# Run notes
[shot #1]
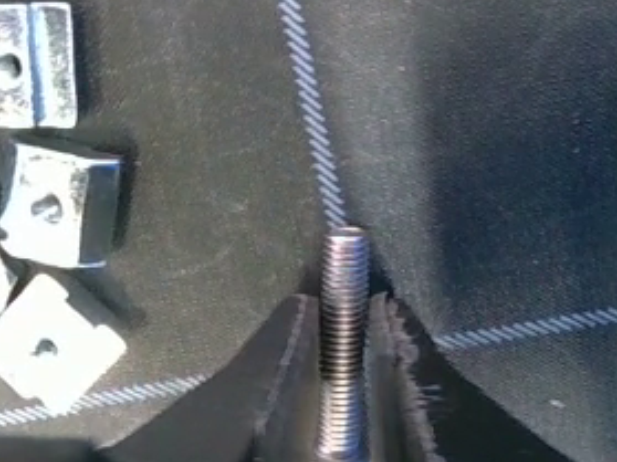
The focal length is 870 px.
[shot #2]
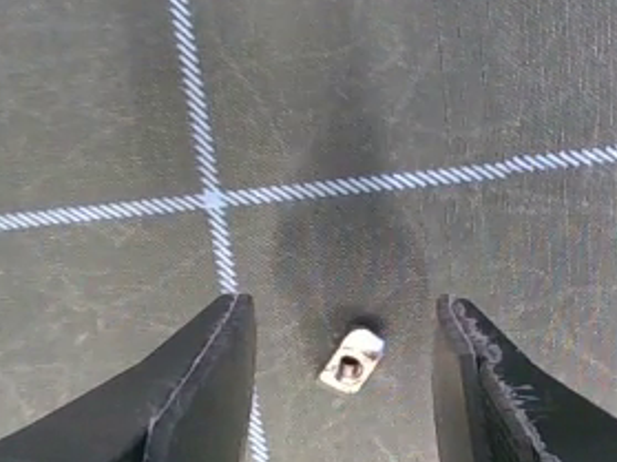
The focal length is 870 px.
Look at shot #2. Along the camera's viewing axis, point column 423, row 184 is 6.1in out.
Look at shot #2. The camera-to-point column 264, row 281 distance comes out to 6.5in.
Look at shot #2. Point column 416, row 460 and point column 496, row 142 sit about 2.7in from each other.
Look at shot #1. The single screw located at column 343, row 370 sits 5.8in from the camera.
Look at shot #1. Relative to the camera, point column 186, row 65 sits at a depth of 5.6in.
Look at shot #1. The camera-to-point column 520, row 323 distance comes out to 5.8in.
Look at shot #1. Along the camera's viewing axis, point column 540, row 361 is 5.9in out.
